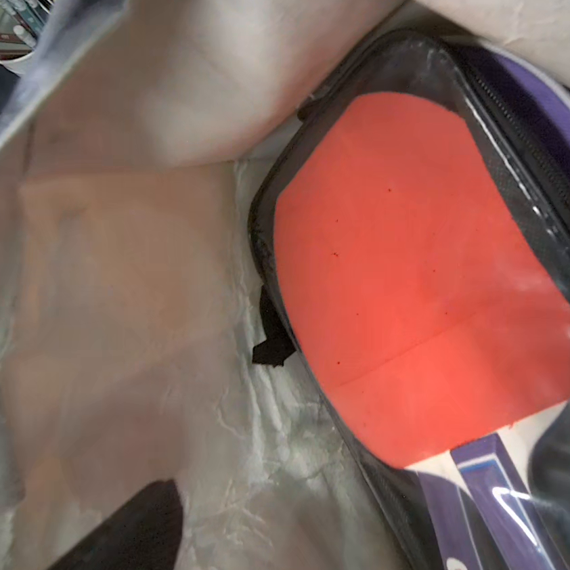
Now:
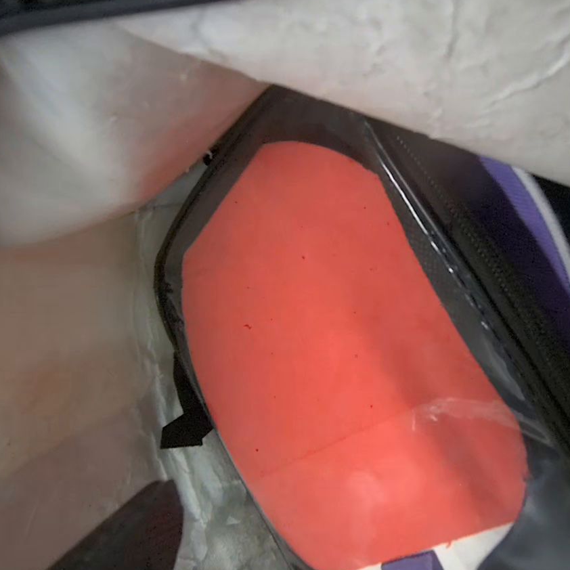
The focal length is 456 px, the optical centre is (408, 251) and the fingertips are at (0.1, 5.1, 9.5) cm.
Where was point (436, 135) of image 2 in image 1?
[514, 36]
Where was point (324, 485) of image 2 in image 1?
[398, 388]
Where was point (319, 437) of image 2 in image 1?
[396, 346]
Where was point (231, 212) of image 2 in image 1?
[324, 157]
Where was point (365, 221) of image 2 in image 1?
[448, 155]
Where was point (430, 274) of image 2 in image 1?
[504, 193]
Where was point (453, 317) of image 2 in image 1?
[523, 229]
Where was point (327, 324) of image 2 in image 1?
[408, 246]
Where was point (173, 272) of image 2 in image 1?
[266, 214]
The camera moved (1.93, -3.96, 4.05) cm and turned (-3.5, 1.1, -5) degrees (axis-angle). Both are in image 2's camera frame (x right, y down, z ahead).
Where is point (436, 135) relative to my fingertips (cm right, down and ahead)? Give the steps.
In image 1: (514, 36)
Lens distortion: small, but non-square pixels can throw off triangulation
Depth by eye ≈ 8.6 cm
Right of the camera ≈ 0.5 cm
Down from the camera ≈ -2.0 cm
From the fingertips = (right, down, depth) - fingertips = (0.5, -2.0, 8.6) - (0.1, 5.1, 9.5) = (0.4, -7.1, -0.9) cm
Between the fingers? no
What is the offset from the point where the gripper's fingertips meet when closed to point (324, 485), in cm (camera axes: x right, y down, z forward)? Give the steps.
In image 1: (398, 388)
Lens distortion: small
With the camera's turn undone = (398, 388) rotated by (3.5, -1.1, 5) degrees = (379, 357)
Shift in y = 357 - 485 = -128 px
Pixels from centre = 357 - 251 = 106 px
Depth = (focal length · move down - pixels from centre · move ahead) / shift = (456 · (-3.96) - 106 · 4.05) / (-128) = (-1805.76 - 429.3) / (-128) = -2235.06 / (-128) = 17.5 cm
Right of the camera ≈ -3.2 cm
Down from the camera ≈ 8.4 cm
From the fingertips = (right, down, depth) - fingertips = (-3.2, 8.4, 17.5) - (0.1, 5.1, 9.5) = (-3.3, 3.3, 8.0) cm
Between the fingers? no
